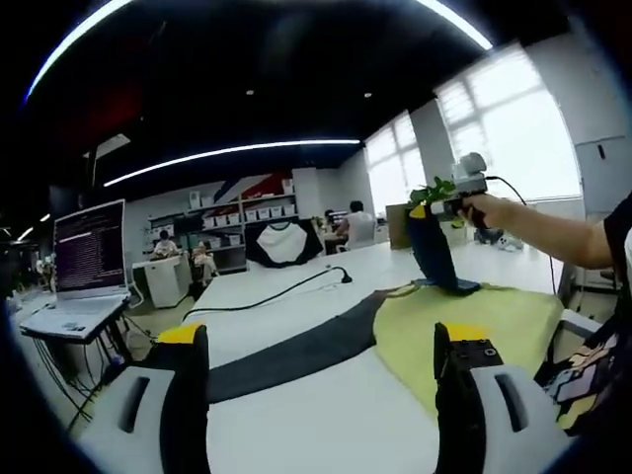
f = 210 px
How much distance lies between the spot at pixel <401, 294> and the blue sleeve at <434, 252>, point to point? 0.14 m
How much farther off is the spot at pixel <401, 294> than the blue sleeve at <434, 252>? It's 0.07 m farther away.
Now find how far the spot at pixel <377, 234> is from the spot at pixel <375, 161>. Around 1.81 m, point to point.
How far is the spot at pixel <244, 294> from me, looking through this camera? The spot at pixel <244, 294> sits about 0.70 m away.
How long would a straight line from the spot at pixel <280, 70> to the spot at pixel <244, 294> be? Straight line: 2.41 m.
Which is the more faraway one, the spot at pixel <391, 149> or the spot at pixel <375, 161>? The spot at pixel <375, 161>, it's more distant.
